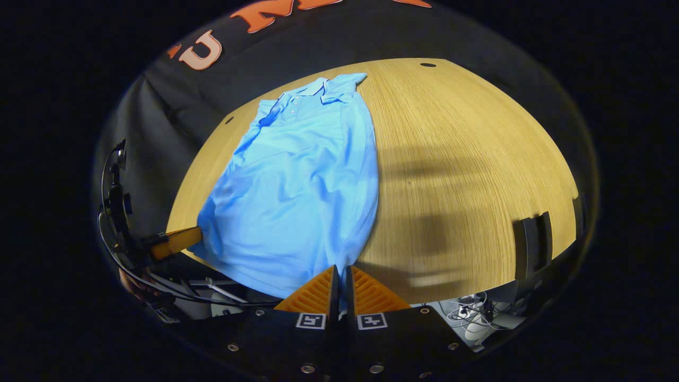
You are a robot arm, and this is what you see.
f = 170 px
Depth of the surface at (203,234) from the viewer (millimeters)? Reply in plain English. Around 211 mm.
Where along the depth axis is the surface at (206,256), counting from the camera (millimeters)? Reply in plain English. About 194 mm from the camera.
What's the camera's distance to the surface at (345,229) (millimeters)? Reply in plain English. Maybe 162 mm.
